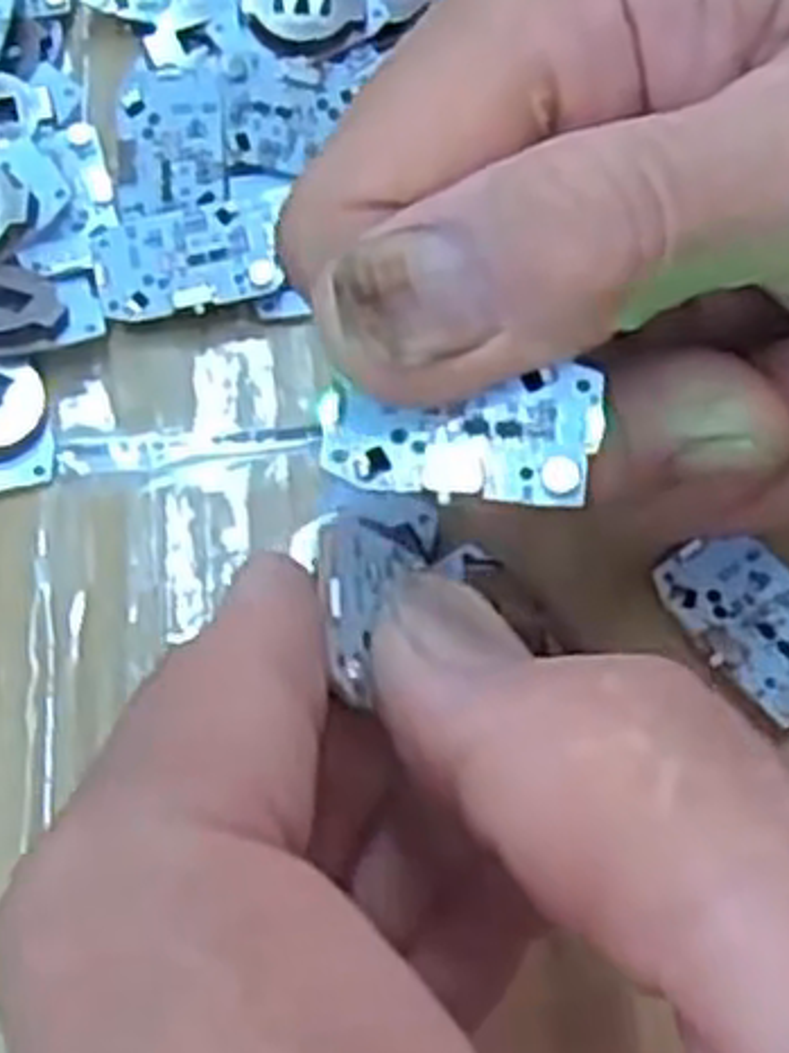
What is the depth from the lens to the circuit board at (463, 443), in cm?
16.6
